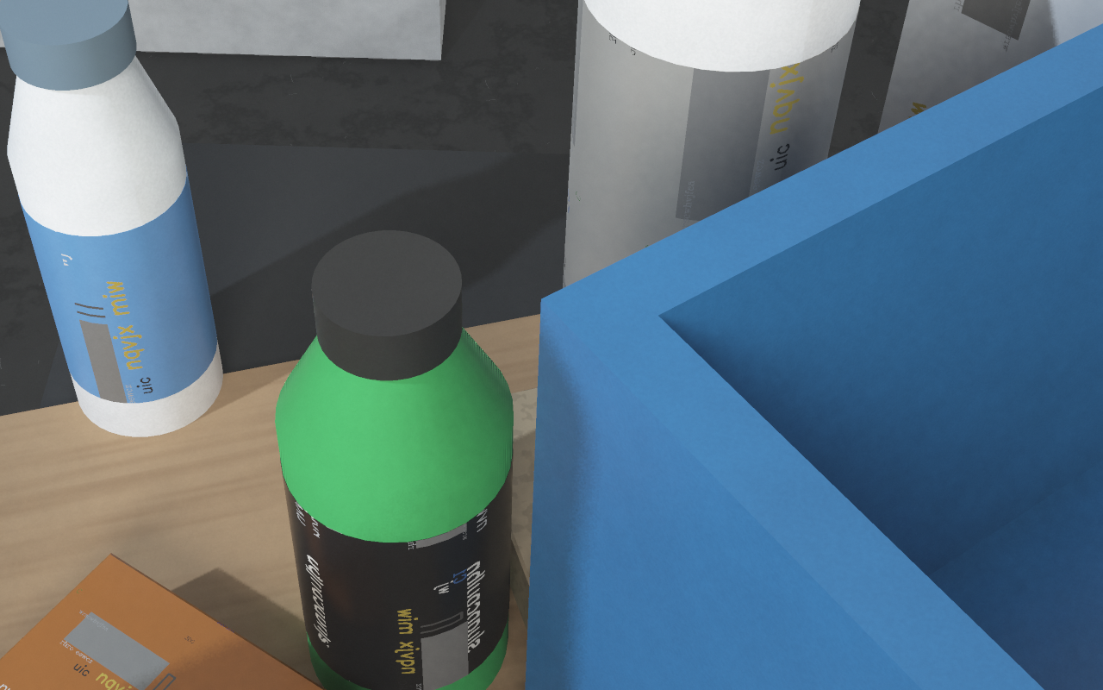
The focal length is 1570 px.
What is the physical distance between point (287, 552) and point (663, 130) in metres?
0.15

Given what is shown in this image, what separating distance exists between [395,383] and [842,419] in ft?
0.30

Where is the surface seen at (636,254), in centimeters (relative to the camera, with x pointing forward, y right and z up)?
(26.5, 1.4, 1.5)

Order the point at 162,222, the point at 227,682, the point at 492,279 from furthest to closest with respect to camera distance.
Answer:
the point at 492,279 → the point at 162,222 → the point at 227,682

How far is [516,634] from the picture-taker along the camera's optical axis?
41.1cm

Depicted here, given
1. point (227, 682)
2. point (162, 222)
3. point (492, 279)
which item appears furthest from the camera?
point (492, 279)

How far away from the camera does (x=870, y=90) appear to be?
169.3cm

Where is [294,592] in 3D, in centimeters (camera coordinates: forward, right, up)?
(41.8, -6.8, -6.6)

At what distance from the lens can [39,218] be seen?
394 millimetres

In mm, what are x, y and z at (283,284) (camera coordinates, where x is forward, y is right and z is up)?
(499, -85, 19)

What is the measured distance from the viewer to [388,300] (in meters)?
0.31

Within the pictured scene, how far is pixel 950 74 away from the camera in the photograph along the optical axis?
18.19 inches

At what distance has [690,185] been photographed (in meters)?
0.39

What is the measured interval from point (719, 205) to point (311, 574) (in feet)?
0.45

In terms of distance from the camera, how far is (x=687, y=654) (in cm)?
26.8

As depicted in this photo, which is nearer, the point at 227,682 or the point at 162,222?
the point at 227,682

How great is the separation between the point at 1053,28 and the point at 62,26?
260 mm

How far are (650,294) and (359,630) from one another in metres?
0.14

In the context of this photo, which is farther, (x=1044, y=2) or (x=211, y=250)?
(x=211, y=250)

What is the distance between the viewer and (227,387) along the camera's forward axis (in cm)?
46.5

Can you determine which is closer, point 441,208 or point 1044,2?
point 1044,2

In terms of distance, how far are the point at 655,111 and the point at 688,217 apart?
0.03 m

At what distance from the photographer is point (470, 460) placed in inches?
12.97
